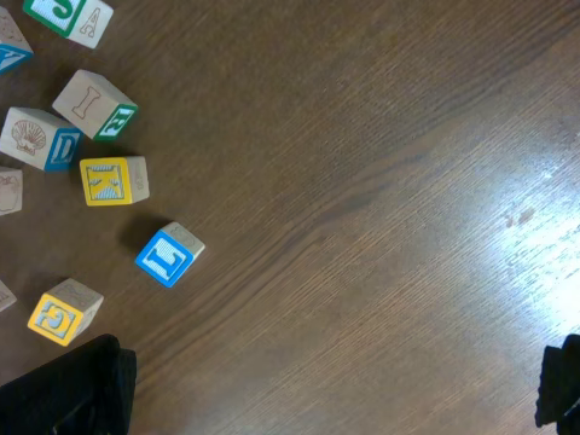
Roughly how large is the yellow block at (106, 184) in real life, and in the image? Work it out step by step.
Physical span ≈ 3.0 cm
Edges: (103, 158), (109, 204)
Span in pixels = √((109 − 103)² + (204 − 158)²) = 46 px
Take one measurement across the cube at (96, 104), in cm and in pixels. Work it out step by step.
Physical span ≈ 3.5 cm
Edges: (79, 127), (112, 84)
Span in pixels = √((112 − 79)² + (127 − 84)²) = 54 px
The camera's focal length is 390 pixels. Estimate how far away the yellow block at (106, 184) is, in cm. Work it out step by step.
Depth = focal length × physical span ÷ span in pixels = 390 × 3.0 ÷ 46 = 25.4 cm
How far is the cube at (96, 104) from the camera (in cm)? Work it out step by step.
Depth = focal length × physical span ÷ span in pixels = 390 × 3.5 ÷ 54 = 25.3 cm
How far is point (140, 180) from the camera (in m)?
0.275
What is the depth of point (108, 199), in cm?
25.8
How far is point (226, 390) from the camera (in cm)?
32.1
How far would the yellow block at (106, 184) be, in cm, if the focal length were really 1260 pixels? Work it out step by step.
Depth = focal length × physical span ÷ span in pixels = 1260 × 3.0 ÷ 46 = 82.2 cm
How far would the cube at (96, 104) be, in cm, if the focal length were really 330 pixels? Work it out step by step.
Depth = focal length × physical span ÷ span in pixels = 330 × 3.5 ÷ 54 = 21.4 cm
